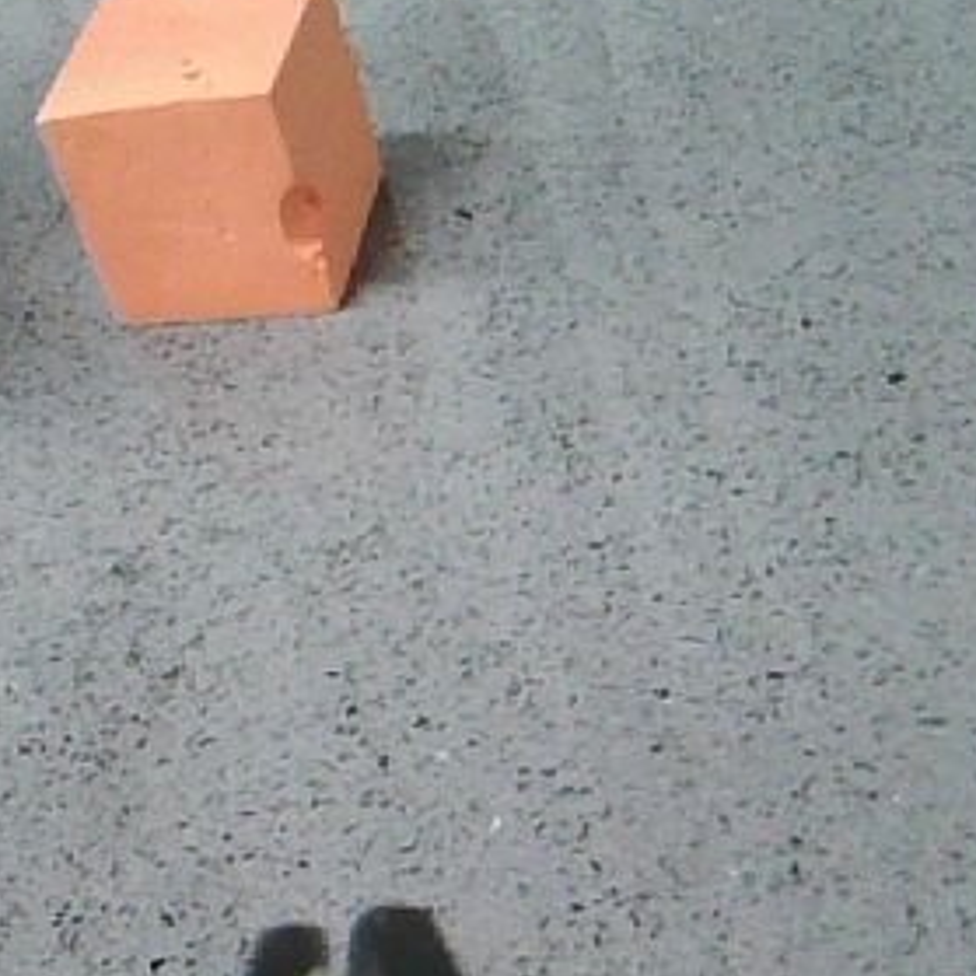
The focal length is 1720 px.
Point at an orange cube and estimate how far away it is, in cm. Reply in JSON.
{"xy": [204, 127], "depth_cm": 39.2}
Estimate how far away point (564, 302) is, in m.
0.403
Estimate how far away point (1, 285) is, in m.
0.471
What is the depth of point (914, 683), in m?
0.304
